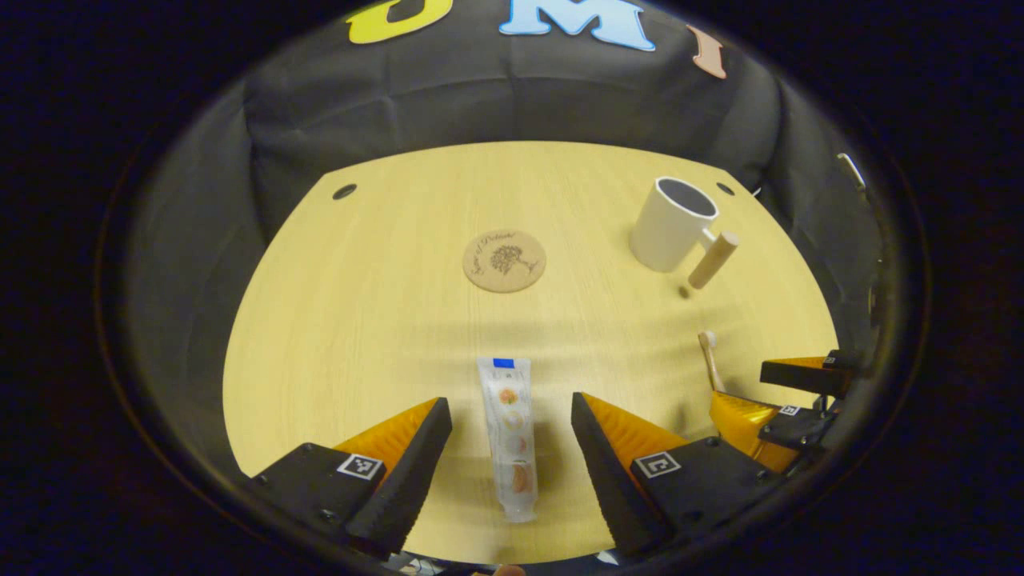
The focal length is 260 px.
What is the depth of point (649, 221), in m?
0.25
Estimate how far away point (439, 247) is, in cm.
30.0
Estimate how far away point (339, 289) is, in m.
0.27
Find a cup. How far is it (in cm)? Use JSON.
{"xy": [681, 210], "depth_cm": 20.2}
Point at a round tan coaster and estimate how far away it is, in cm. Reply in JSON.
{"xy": [506, 258], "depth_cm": 28.8}
